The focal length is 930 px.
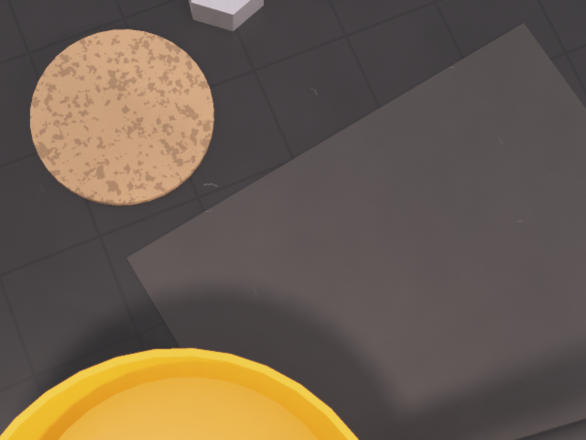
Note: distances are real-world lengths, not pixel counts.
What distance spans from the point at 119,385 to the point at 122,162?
0.381 feet

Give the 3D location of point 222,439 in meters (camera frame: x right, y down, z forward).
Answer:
(-0.034, 0.104, 0.439)

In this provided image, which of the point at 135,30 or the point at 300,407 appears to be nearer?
the point at 300,407

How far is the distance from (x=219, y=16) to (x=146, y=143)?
0.08 metres

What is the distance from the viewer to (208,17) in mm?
483

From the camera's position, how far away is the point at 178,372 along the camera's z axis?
419mm

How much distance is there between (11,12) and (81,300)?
0.522 ft

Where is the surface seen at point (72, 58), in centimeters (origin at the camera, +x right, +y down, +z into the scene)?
(-11.4, -8.4, 47.8)

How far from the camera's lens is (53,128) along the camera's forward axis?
0.47 meters

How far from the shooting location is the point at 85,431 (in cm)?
43.5

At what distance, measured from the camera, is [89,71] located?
476 mm

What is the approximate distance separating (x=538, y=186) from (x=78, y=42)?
0.25 metres

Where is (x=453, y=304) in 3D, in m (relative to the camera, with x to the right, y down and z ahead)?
(0.080, 0.042, 0.465)

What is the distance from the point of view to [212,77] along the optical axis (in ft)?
1.59

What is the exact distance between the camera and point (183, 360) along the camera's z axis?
0.37 metres

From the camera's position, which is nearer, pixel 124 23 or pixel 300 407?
pixel 300 407

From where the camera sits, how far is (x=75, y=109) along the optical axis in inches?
18.56

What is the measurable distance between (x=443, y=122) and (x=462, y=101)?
1.6 centimetres

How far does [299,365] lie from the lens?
45.3cm

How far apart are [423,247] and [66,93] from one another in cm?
19.9
